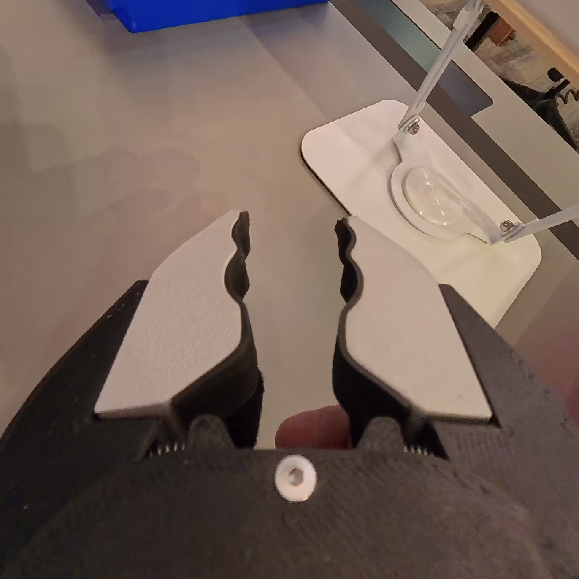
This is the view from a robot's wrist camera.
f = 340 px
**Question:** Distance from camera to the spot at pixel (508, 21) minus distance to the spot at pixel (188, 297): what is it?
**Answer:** 7.6 cm

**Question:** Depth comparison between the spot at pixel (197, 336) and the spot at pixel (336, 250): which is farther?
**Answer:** the spot at pixel (336, 250)

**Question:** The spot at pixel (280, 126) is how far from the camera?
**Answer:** 28.8 cm

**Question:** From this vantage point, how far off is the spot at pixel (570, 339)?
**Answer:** 30.6 cm

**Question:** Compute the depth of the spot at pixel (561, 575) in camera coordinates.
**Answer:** 4.6 cm

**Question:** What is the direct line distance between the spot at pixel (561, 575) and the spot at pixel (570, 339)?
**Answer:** 33.9 cm

